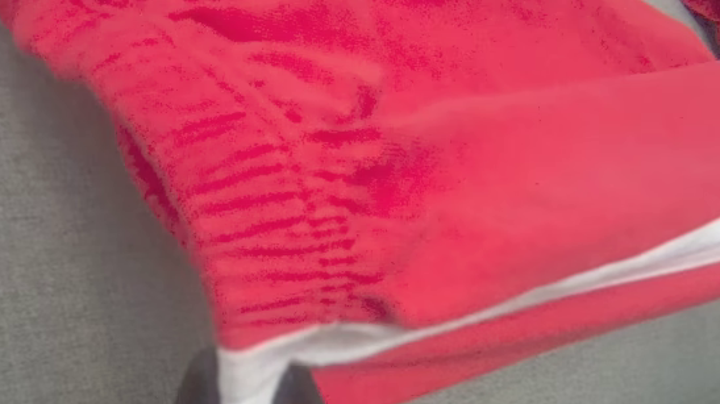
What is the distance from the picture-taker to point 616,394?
26.2 centimetres

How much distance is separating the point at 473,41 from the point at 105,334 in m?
0.164

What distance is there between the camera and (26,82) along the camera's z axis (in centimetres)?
16.0

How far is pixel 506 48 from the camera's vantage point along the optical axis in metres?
0.253

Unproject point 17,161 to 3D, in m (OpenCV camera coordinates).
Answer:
(-0.083, -0.011, 0.151)

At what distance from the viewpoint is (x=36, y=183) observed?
0.497ft

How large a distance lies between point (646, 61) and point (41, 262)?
0.243 meters

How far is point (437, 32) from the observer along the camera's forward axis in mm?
239

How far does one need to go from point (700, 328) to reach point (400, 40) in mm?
192

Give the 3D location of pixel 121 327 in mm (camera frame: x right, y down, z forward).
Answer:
(-58, 30, 151)

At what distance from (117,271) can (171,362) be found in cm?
2.7

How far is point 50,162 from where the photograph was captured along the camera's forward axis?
156 millimetres

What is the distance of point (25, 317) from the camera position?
138 millimetres

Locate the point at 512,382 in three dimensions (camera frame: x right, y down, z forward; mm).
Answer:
(52, 62, 224)

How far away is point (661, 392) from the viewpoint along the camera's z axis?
0.921 feet

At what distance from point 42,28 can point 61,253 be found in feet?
0.166

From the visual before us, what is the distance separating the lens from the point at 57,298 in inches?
5.67
